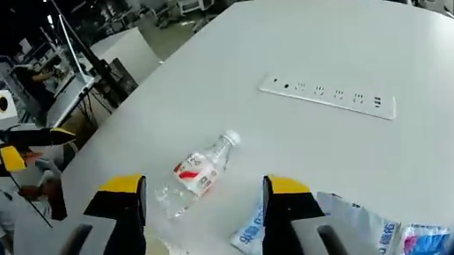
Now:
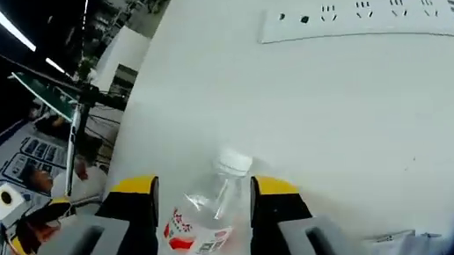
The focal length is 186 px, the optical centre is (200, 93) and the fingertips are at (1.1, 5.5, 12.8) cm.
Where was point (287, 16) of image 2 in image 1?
[278, 81]
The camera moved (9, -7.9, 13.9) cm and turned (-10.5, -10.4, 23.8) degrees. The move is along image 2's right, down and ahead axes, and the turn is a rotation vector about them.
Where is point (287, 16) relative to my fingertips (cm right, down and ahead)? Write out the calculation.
Same point in image 1: (278, 81)
Lens distortion: too large to triangulate
Depth ≈ 19.6 cm
Right of the camera ≈ 10.6 cm
Down from the camera ≈ -9.5 cm
Offset = (right, down, depth) - fingertips = (10.6, -9.5, 19.6) - (1.1, 5.5, 12.8) = (9.5, -15.0, 6.8) cm
Would the fingertips close on that exact spot? no
